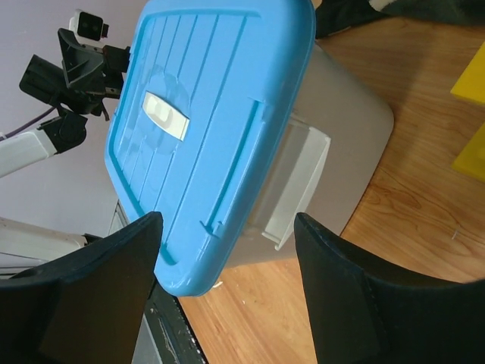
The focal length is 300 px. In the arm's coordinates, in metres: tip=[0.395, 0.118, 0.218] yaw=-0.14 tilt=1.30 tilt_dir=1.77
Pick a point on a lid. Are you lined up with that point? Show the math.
Lid: pixel (217, 66)
Going straight down, the gripper lands at: (398, 239)
Error right in the image ≈ -0.040 m
Error up in the image ≈ 0.123 m
Image right, in the arm's axes = (cos(yaw), sin(yaw)) = (cos(-0.14), sin(-0.14)) = (0.990, -0.140)
Image up, in the arm's axes = (-sin(yaw), cos(yaw)) = (0.140, 0.990)
Move = error right × image right + error up × image up = -0.040 × (0.990, -0.140) + 0.123 × (0.140, 0.990) = (-0.022, 0.127) m
Target = tip + move = (0.395, 0.118) + (-0.022, 0.127) = (0.373, 0.245) m
Distance to move = √((-0.022)² + 0.127²) = 0.129 m
Lined up (within 0.02 m)? 0.129 ≥ 0.02, so no
